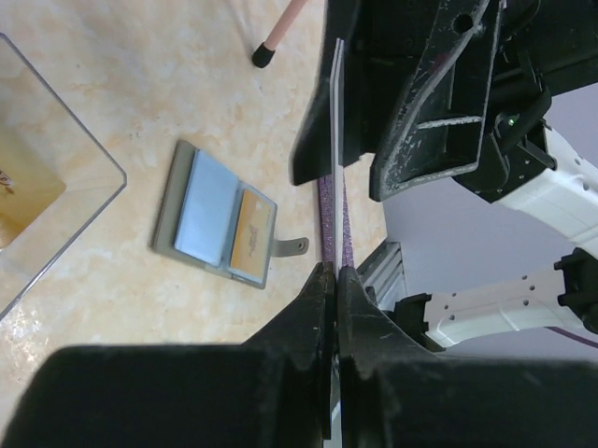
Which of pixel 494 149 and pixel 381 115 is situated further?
pixel 494 149

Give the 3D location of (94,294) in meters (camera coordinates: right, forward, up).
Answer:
(-0.143, 0.296, -0.050)

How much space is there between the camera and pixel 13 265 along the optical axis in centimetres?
25.5

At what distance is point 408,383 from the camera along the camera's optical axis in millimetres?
31

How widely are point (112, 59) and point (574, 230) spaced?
406mm

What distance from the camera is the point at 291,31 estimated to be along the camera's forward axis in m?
0.554

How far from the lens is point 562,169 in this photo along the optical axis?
0.292 metres

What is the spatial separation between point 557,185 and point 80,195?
1.154 ft

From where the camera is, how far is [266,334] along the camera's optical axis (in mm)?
84

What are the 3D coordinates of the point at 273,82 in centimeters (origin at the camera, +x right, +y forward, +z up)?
(-3.1, 50.9, 17.7)

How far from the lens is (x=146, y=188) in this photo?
1.110ft

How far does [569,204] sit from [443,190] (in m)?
0.536

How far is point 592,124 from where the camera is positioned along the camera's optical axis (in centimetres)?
67.0

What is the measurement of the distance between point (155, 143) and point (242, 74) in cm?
15.7

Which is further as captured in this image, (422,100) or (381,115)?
(381,115)

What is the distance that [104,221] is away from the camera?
1.004 ft

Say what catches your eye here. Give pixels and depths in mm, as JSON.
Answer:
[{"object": "pale blue card", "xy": [207, 210], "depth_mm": 381}, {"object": "orange card", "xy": [252, 233], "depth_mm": 436}]
